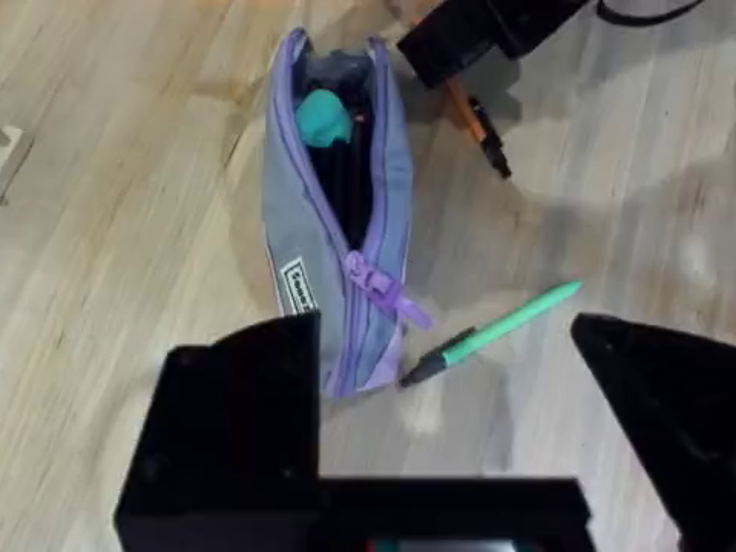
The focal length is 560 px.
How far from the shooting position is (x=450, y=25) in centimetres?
32.7

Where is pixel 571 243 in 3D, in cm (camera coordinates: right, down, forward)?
(14.5, -2.4, 41.5)

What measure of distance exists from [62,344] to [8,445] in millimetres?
68

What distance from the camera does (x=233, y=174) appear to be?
0.393 meters

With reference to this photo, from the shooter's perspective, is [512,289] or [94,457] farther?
[512,289]

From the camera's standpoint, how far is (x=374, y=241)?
0.300 m

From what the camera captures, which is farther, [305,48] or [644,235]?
[644,235]

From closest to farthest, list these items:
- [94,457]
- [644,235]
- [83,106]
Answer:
[94,457], [83,106], [644,235]

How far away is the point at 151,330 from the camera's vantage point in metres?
0.358

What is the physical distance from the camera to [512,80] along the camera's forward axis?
1.452 ft

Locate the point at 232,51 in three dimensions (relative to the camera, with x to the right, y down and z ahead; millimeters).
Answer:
(-103, -170, 417)

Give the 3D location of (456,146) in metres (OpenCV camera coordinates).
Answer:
(0.065, -0.096, 0.422)

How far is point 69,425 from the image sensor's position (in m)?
0.337

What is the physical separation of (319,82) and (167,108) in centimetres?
11.5

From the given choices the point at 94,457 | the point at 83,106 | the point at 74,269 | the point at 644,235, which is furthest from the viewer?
the point at 644,235

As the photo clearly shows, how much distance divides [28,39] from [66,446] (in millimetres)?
297

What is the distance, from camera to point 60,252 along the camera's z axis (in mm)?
362

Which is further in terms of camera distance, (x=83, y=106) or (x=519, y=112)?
(x=519, y=112)

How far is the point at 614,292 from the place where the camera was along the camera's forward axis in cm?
41.0

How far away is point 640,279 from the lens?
416 millimetres

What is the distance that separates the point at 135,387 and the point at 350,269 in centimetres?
16.7

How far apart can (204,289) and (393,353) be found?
0.437 ft

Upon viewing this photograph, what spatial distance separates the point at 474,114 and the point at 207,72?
20.0 centimetres
